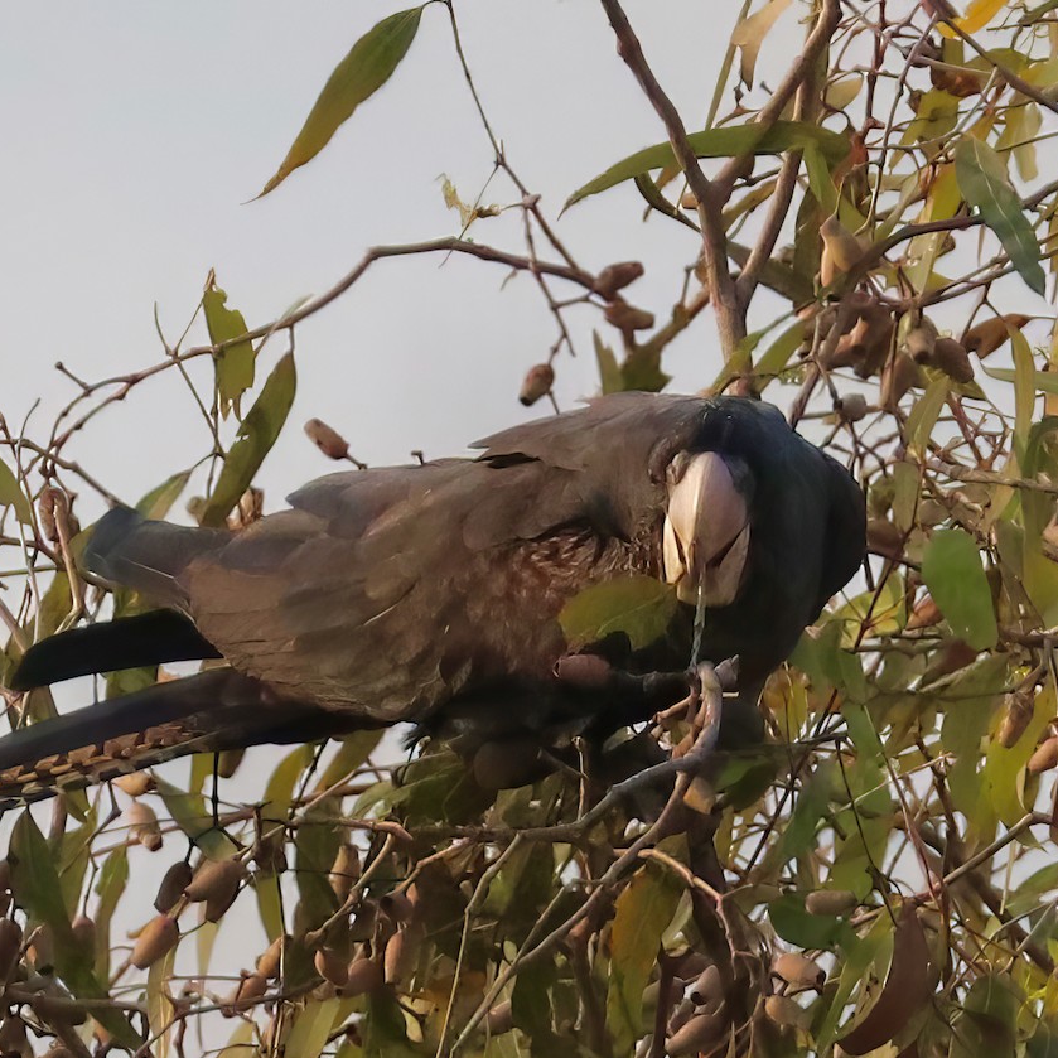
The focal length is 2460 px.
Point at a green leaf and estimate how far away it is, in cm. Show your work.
Position in the image: (721, 150)
Opposite edges: (568, 198), (842, 135)
Apparent span = sqrt((842 - 568)^2 + (198 - 135)^2) = 281 px
Real span: about 10.6 cm
Depth = focal length * real span / apparent span = 2460 * 10.6 / 281 = 92.8 cm
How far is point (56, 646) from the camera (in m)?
0.951
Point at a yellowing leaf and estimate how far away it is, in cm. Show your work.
Position in the image: (349, 88)
Opposite edges: (261, 197), (416, 8)
Apparent span = sqrt((416 - 261)^2 + (197 - 8)^2) = 244 px
Real span: about 8.9 cm
Depth = focal length * real span / apparent span = 2460 * 8.9 / 244 = 89.7 cm
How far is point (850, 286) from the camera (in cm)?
89.9
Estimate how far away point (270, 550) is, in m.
1.045
